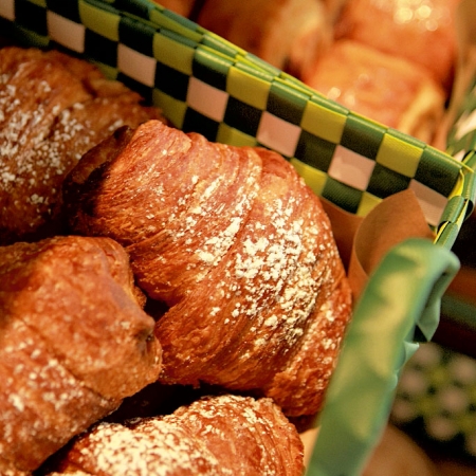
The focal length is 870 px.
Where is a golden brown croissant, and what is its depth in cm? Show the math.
Location: (222, 258)
Endpoints: (114, 135), (328, 379)
Span in the image = √((328 − 114)² + (379 − 135)²) = 325 px
Real span ≈ 12.0 cm
Depth = focal length × real span / span in the image = 870 × 12.0 / 325 = 32.1 cm
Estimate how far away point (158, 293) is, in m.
0.322
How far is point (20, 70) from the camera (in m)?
0.355
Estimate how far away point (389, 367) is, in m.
0.244
